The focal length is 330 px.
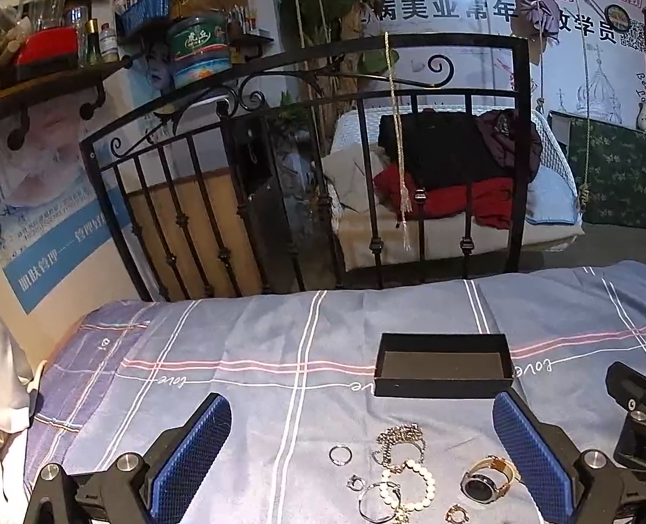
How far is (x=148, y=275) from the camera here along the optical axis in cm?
117.9

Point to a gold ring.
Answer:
(456,515)

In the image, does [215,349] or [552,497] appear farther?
[215,349]

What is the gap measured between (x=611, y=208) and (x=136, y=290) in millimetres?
2796

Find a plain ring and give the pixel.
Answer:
(340,455)

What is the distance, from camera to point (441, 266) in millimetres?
1440

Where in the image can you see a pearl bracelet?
(413, 482)

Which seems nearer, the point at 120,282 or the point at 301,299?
the point at 301,299

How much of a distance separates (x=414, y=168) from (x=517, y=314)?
922 millimetres

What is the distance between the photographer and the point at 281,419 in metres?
0.43

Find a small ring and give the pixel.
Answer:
(355, 482)

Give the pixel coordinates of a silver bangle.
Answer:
[376, 499]

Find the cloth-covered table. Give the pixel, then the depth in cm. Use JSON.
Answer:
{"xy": [268, 355], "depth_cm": 54.9}

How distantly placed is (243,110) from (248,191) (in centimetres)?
60.5

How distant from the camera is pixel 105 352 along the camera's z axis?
644mm

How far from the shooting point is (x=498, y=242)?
1.17 m

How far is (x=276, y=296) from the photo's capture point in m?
0.71

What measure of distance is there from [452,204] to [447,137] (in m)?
0.34

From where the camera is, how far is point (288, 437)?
1.305ft

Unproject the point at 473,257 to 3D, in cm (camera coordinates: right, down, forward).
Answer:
(67.5, -3.0, 137.0)

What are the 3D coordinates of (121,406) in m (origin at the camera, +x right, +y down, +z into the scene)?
(-0.391, 0.254, 0.485)

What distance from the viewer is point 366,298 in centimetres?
63.9

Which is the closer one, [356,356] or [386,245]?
[356,356]
